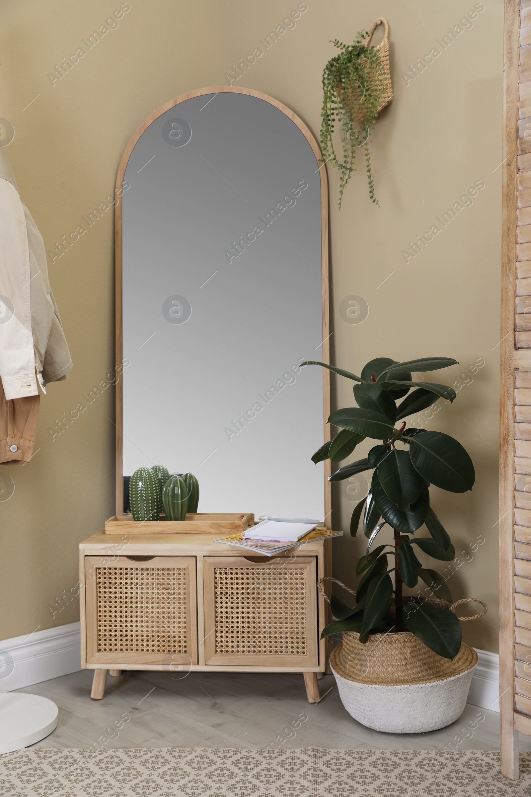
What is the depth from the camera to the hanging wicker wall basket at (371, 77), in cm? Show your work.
Edges: (383, 18), (355, 121)
Real size across the line of sight ≈ 37.2 cm
Size in the image = √((383 − 355)² + (121 − 18)²) = 107 px
Focal length ≈ 630 px
Depth = focal length × real size / size in the image = 630 × 37.2 / 107 = 219.0 cm
